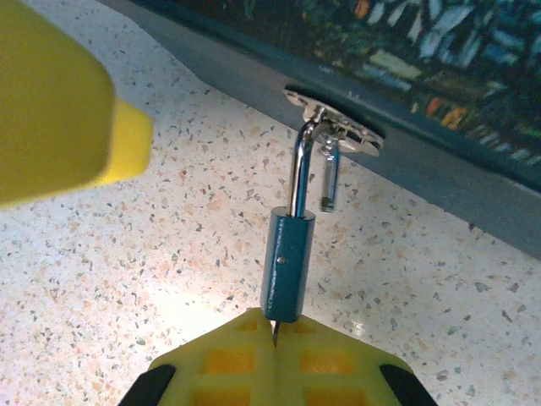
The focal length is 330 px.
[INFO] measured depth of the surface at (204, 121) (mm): 146
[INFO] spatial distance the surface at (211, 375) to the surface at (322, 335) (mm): 27
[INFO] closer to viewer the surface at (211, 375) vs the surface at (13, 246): surface at (211, 375)
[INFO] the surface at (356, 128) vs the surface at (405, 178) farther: surface at (405, 178)
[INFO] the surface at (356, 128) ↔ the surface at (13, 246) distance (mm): 189
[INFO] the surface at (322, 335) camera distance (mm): 76
